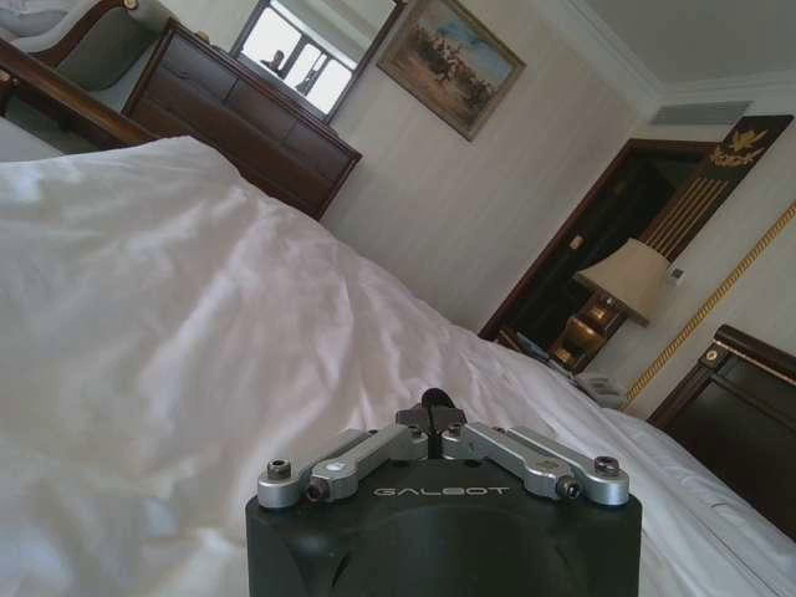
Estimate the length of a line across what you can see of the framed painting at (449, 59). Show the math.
Actual span ≈ 78.5 cm
Opposite edges: (404, 23), (500, 100)
Span in the image = √((500 − 404)² + (100 − 23)²) = 123 px
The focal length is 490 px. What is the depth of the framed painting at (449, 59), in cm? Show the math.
Distance = focal length × actual span ÷ span in the image = 490 × 78.5 ÷ 123 = 312.7 cm
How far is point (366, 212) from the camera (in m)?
3.38
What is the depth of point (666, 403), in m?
2.10
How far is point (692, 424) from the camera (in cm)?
199.1
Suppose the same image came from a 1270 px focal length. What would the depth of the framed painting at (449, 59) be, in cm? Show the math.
Distance = focal length × actual span ÷ span in the image = 1270 × 78.5 ÷ 123 = 810.5 cm
